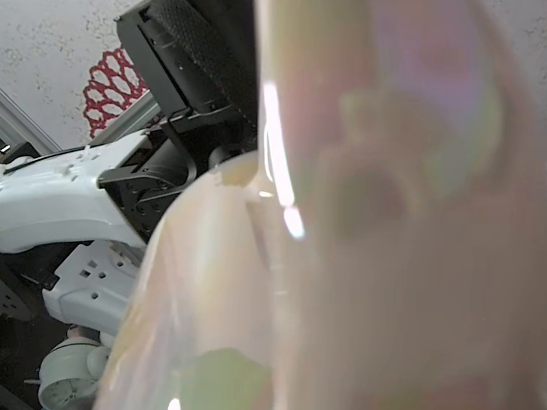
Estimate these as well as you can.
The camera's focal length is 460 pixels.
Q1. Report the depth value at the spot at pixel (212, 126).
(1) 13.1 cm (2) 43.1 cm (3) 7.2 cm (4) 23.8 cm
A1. 4

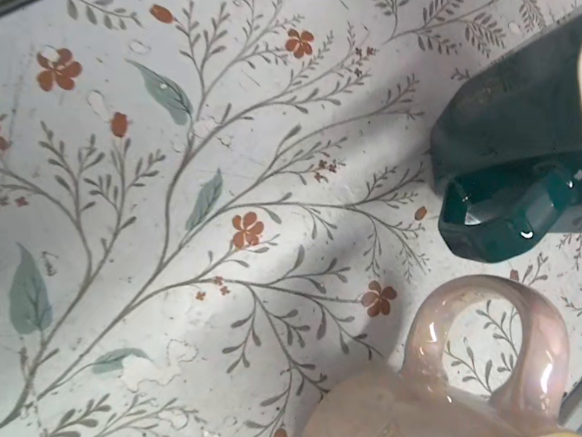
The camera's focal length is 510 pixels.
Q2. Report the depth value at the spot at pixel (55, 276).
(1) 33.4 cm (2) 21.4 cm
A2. 2

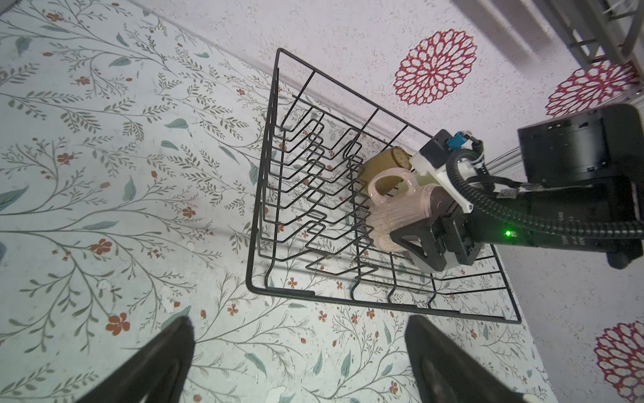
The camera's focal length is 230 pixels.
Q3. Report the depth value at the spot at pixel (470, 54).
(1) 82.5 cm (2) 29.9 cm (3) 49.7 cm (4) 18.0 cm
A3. 3

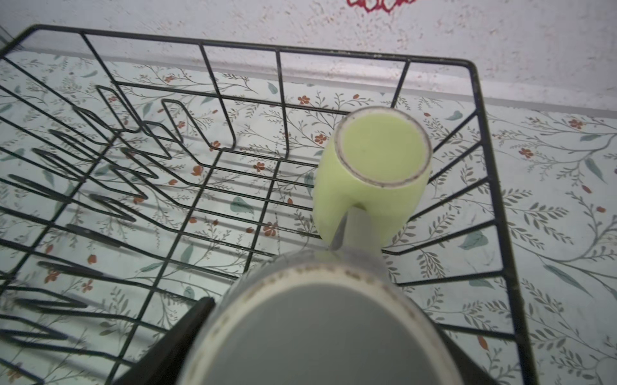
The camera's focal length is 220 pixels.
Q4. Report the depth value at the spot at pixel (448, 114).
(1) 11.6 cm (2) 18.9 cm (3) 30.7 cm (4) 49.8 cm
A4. 3

